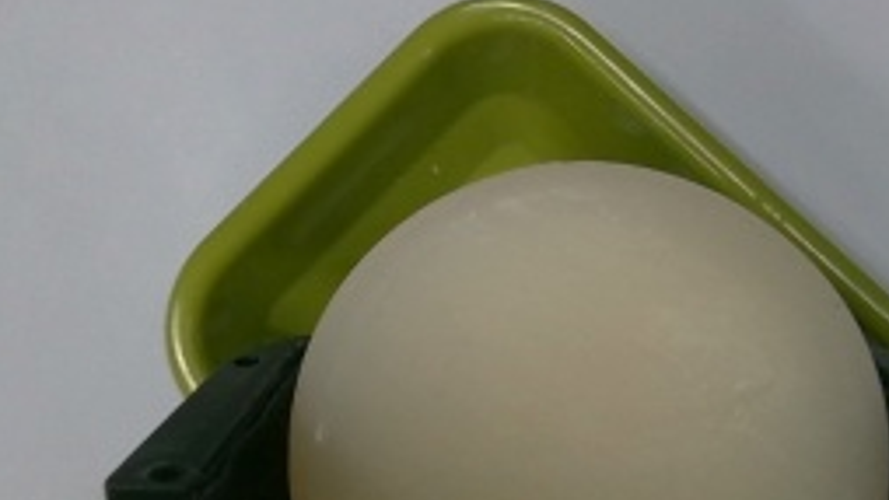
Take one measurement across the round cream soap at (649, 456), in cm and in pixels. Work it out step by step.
True size ≈ 6.3 cm
Endpoints: (292, 456), (887, 456)
Size in the image = 887 − 292 = 595 px
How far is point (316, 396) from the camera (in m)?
0.081
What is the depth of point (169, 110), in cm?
16.9
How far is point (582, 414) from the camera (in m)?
0.073
